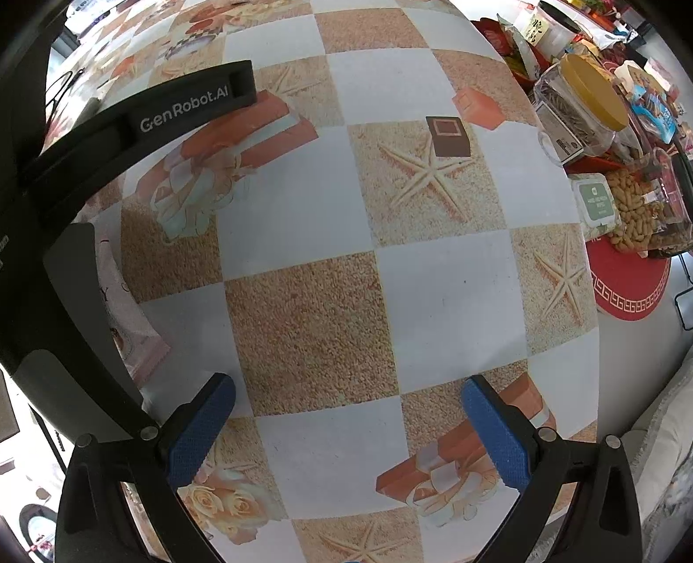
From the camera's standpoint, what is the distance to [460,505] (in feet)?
0.327

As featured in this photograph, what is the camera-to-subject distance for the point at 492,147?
0.117 metres

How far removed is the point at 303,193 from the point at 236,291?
0.052m

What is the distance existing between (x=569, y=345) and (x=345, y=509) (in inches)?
5.84

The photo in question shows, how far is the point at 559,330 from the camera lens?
109mm

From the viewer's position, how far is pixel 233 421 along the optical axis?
0.347ft

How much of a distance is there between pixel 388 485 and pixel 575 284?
5.75 inches

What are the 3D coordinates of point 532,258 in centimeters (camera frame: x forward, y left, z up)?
(11.2, -9.3, 1.3)

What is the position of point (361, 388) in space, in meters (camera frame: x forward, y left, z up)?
(0.107, -0.006, -0.045)

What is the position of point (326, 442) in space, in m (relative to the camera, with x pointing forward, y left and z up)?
(0.105, 0.009, -0.071)

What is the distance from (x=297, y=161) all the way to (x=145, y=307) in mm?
105

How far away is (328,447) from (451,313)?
81 millimetres

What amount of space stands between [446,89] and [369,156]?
72mm

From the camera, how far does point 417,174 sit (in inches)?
4.53

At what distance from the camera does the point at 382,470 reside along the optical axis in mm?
104

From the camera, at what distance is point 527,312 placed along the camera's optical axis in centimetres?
11.0

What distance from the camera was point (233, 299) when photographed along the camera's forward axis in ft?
0.362

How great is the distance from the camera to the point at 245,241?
112 millimetres
